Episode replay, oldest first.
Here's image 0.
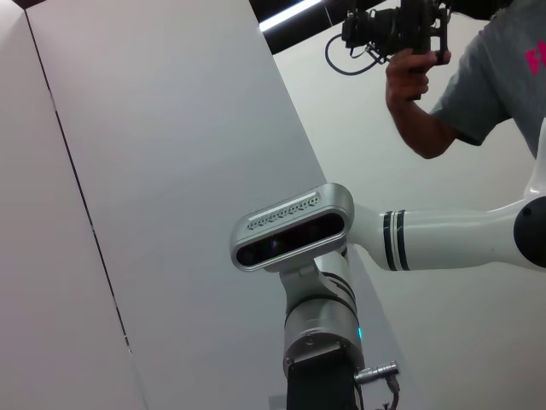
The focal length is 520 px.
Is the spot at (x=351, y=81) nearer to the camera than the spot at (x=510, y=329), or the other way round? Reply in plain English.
Between the spot at (x=510, y=329) and the spot at (x=351, y=81), the one more in the foreground is the spot at (x=510, y=329).

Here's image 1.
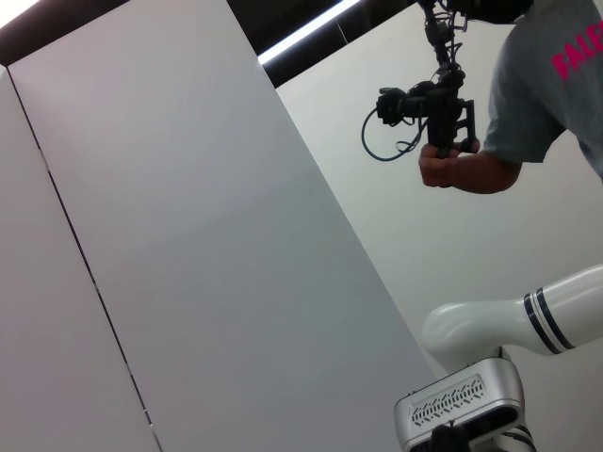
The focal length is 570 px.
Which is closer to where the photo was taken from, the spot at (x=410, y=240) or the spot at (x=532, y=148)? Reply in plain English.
Of the spot at (x=410, y=240) and the spot at (x=532, y=148), the one in front from the camera's view is the spot at (x=532, y=148).

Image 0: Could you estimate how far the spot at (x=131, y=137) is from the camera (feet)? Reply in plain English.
The spot at (x=131, y=137) appears at a camera distance of 3.0 feet.

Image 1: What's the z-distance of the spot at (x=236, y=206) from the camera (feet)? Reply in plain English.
The spot at (x=236, y=206) lies at roughly 3.0 feet from the camera.

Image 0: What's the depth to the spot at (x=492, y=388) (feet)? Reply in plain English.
From where the picture was taken, the spot at (x=492, y=388) is about 5.6 feet away.

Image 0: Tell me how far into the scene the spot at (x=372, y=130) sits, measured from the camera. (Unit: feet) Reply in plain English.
The camera is separated from the spot at (x=372, y=130) by 6.5 feet.

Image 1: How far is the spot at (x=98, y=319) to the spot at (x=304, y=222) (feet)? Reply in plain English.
In the real scene, the spot at (x=98, y=319) and the spot at (x=304, y=222) are separated by 1.2 feet, point to point.

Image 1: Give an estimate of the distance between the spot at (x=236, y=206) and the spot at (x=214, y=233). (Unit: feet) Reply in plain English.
The Euclidean distance from the spot at (x=236, y=206) to the spot at (x=214, y=233) measures 0.2 feet.

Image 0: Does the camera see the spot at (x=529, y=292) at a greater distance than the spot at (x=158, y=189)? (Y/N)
Y

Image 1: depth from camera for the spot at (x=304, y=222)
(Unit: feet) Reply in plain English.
From the look of it, the spot at (x=304, y=222) is 2.9 feet from the camera.

